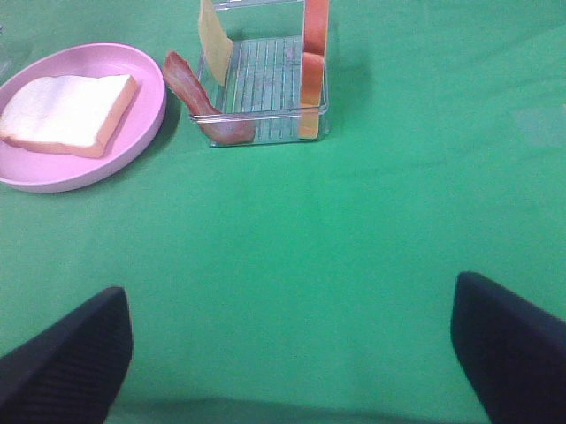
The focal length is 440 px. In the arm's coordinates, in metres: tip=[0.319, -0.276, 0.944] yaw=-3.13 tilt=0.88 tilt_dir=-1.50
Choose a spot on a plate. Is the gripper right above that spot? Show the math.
Plate: at (141, 123)
Where the gripper would land: (296, 393)
Error right in the image ≈ -0.157 m
Error up in the image ≈ 0.264 m
Image right, in the arm's axes = (cos(yaw), sin(yaw)) = (cos(-3.13), sin(-3.13)) = (-1.000, -0.012)
Image up, in the arm's axes = (-sin(yaw), cos(yaw)) = (0.012, -1.000)
Move = error right × image right + error up × image up = -0.157 × (-1.000, -0.012) + 0.264 × (0.012, -1.000) = (0.160, -0.262) m
Goal = tip + move = (0.319, -0.276) + (0.160, -0.262) = (0.479, -0.538) m
Distance to move = √(0.160² + (-0.262)²) = 0.307 m
Lined up (within 0.02 m)? 0.307 ≥ 0.02, so no
